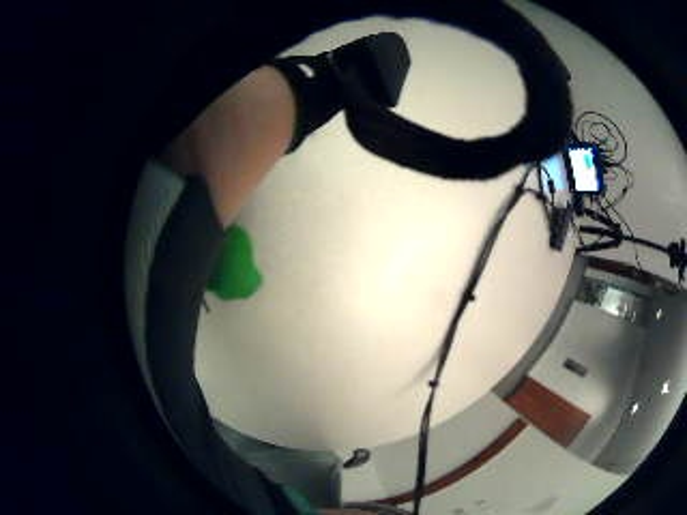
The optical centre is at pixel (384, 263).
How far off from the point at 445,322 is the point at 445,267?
0.219 ft

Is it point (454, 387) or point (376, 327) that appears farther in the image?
point (454, 387)

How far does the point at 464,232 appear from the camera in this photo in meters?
0.15

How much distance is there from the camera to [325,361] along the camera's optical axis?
14.0 centimetres

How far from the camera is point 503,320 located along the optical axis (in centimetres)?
21.1

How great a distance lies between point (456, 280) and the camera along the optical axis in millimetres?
160

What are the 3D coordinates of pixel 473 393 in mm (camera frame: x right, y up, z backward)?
(182, -268, -243)

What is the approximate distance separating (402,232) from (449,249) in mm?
52

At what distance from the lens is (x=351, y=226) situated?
12.1 centimetres

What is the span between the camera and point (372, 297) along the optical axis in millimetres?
139

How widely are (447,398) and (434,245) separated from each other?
0.27m

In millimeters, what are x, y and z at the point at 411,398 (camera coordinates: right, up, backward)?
(40, -200, -193)

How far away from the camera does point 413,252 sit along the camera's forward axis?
0.14m

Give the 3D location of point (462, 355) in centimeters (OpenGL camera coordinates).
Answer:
(11.2, -13.1, -19.7)

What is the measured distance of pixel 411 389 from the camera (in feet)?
0.61

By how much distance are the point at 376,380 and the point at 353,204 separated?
190 millimetres

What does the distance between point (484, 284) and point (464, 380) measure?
181mm

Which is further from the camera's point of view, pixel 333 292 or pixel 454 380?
pixel 454 380

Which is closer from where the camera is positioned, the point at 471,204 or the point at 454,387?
the point at 471,204

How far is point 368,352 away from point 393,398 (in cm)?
10.7

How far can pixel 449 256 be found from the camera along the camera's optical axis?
15.2cm
